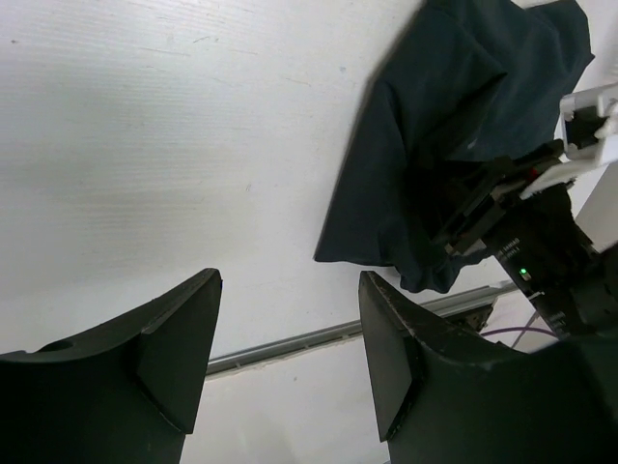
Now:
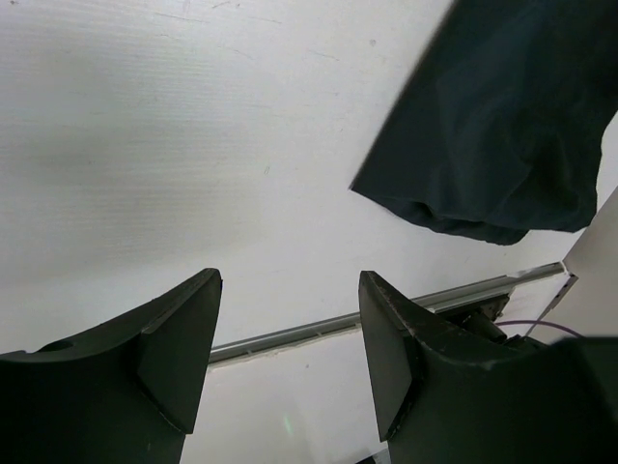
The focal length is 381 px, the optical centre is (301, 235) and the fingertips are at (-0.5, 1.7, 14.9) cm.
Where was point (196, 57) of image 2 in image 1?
[179, 86]
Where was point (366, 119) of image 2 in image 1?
[340, 138]
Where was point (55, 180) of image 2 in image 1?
[49, 199]
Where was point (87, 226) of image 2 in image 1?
[80, 242]
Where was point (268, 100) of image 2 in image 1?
[248, 123]
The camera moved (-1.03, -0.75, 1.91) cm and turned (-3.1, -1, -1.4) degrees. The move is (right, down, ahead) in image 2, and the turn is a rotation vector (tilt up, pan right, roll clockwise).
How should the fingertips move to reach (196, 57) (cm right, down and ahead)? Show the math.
In image 1: (179, 86)
Lens distortion: small
Without the rotation = (179, 86) rotated by (3.1, 1, 1.4) degrees = (188, 60)
Parallax in x = 188 − 196 = -8 px, too small to triangulate
Estimated depth ≈ 22.8 cm
Right of the camera ≈ -6.4 cm
Down from the camera ≈ -10.8 cm
From the fingertips = (right, down, depth) − fingertips = (-6.4, -10.8, 22.8) − (-0.5, 1.7, 14.9) = (-5.9, -12.5, 7.9) cm
Between the fingers? no
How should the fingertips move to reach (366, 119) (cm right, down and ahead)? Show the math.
In image 1: (340, 138)
Lens distortion: small
Without the rotation = (340, 138) rotated by (3.1, 1, 1.4) degrees = (350, 117)
Parallax in x = 350 − 366 = -16 px
Pixels from centre = 350 − 301 = 49 px
Depth = (focal length × move right − pixels from centre × move ahead) / parallax = (381 × (-1.03) − 49 × 1.91) / (-16) = (-392.43 − 93.59) / (-16) = -486.02 / (-16) = 30.4 cm
Right of the camera = (x − centre x) × depth / focal length = (366 − 301) × 30.4 / 381 = 5.2 cm
Down from the camera = (y − centre y) × depth / focal length = (119 − 235) × 30.4 / 381 = -9.3 cm
From the fingertips = (right, down, depth) − fingertips = (5.2, -9.3, 30.4) − (-0.5, 1.7, 14.9) = (5.7, -11.0, 15.5) cm
Between the fingers? no
